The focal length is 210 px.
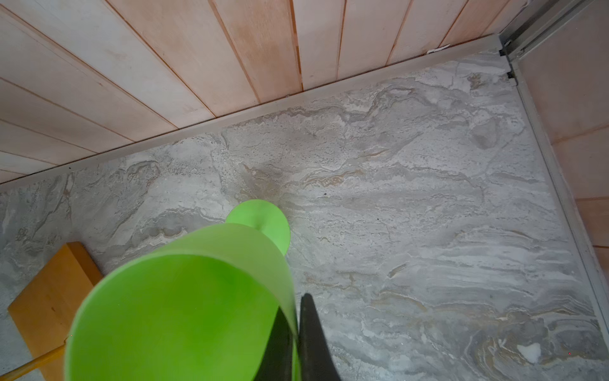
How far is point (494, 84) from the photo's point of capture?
0.838 ft

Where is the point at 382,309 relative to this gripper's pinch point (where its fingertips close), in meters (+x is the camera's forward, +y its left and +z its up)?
(0.151, -0.104, -0.081)

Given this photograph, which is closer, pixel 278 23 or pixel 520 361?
pixel 278 23

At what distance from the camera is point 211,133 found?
0.991ft

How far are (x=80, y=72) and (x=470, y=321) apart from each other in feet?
1.55

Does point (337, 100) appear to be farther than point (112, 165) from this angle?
No

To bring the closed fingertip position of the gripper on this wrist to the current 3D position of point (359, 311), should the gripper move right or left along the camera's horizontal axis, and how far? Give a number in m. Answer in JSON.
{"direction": "right", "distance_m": 0.078}

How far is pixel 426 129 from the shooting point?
261mm

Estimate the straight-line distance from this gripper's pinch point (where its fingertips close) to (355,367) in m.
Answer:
0.22

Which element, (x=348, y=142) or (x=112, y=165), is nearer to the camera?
(x=348, y=142)

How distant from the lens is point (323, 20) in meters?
0.20

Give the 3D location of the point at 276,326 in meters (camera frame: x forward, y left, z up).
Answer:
(0.076, 0.005, -0.046)

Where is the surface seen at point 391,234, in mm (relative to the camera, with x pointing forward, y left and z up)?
(253, -118, -52)

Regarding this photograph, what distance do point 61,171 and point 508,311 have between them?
2.036 feet

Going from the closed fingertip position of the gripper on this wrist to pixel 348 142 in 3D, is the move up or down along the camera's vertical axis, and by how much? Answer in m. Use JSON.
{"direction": "up", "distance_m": 0.105}

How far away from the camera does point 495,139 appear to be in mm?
249

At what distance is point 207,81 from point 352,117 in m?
0.18

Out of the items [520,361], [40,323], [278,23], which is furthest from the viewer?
[40,323]

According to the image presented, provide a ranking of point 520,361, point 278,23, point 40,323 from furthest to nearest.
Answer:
point 40,323
point 520,361
point 278,23

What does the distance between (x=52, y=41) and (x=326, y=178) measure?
0.28m

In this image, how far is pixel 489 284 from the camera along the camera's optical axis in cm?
23.4

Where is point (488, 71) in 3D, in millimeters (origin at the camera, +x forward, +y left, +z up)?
(258, -239, 131)

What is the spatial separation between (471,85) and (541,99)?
0.247ft

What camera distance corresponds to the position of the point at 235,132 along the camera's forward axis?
0.973 ft

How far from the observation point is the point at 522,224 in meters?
0.24

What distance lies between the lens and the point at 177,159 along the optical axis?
0.999 ft

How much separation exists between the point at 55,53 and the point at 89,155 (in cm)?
21.9
